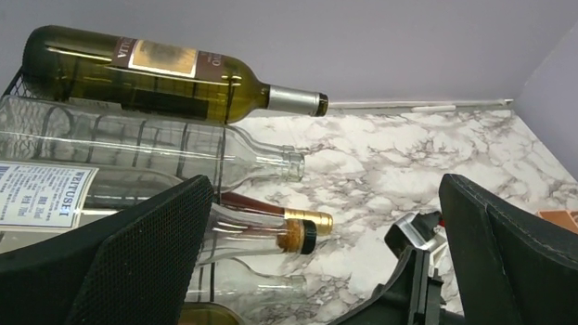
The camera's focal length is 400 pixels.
Along the camera's viewing axis, the wine bottle @ [153, 77] is 38.7 centimetres out.
The span of the wine bottle @ [153, 77] from edge to edge is 7.0 centimetres.
